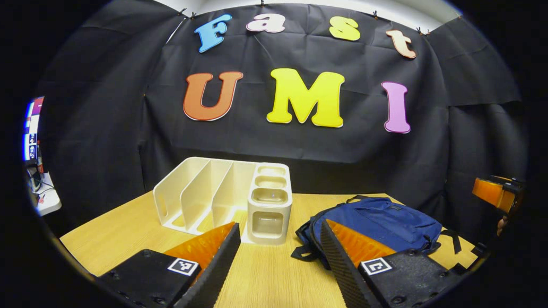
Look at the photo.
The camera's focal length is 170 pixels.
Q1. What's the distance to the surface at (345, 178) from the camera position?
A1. I'd estimate 77.6 centimeters.

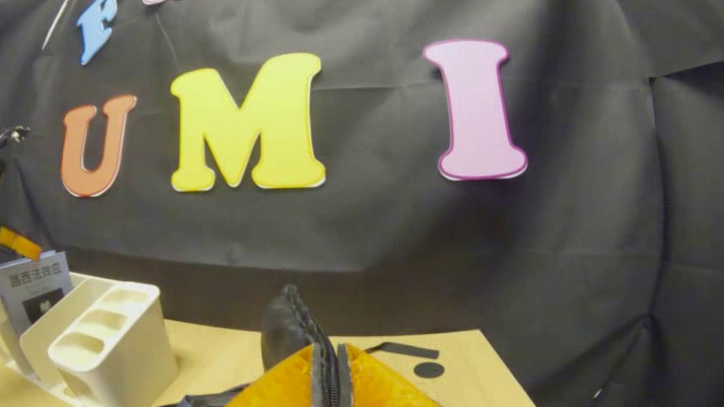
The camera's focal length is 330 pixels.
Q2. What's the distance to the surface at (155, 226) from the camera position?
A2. I'd estimate 64.4 centimeters.

